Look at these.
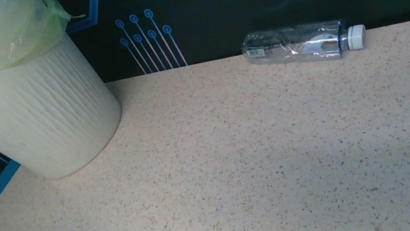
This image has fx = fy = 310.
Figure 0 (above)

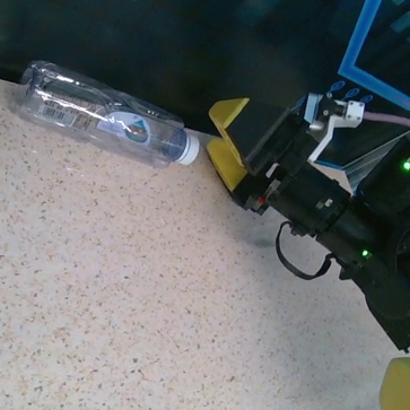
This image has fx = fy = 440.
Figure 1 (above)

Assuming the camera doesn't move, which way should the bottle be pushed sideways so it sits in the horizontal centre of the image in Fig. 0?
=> left
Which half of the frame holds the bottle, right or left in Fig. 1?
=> left
